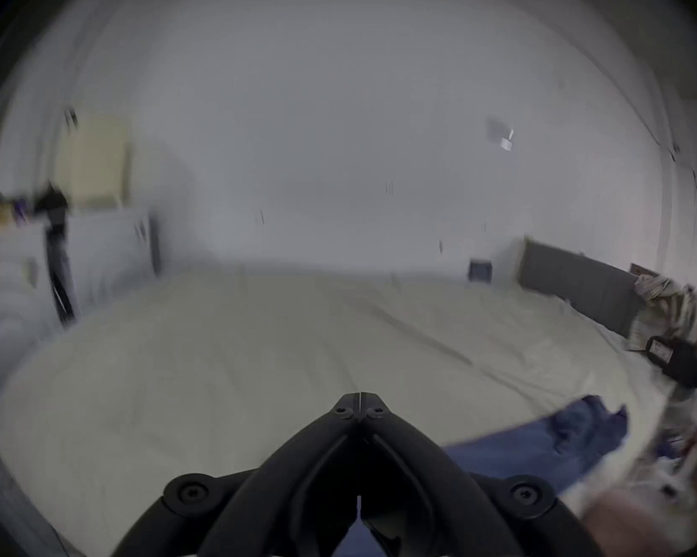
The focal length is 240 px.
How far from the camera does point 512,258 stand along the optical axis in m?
1.355

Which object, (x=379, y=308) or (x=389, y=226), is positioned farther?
(x=389, y=226)

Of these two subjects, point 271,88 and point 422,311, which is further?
point 271,88

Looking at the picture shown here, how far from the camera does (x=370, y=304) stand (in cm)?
72.7

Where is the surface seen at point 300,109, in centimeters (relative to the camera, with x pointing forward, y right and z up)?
(99.2, -24.0, 83.7)

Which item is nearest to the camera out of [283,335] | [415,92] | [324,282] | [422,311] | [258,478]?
[258,478]

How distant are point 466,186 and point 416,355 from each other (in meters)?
1.114

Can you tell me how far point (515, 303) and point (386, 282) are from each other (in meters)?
0.556

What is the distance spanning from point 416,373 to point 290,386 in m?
0.242

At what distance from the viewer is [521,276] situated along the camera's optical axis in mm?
1237

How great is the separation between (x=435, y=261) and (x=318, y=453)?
1.346 metres

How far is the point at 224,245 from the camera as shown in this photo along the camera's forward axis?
3.755ft

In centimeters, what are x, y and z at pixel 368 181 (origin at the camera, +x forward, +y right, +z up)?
(113.7, 9.8, 48.4)

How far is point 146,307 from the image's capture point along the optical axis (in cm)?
55.9

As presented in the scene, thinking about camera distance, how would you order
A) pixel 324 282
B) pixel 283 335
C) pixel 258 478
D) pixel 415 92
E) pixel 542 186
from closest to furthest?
pixel 258 478 < pixel 283 335 < pixel 324 282 < pixel 415 92 < pixel 542 186

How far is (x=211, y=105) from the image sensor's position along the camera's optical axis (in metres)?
0.917

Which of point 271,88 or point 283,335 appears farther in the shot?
point 271,88

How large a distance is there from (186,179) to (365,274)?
107.1cm

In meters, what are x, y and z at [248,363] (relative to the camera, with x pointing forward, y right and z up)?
(0.418, -0.194, -0.162)

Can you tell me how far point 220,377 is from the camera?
371 mm

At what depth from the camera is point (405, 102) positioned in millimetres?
1028

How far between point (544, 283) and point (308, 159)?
1.414 meters

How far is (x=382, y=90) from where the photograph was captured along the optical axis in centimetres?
99.9
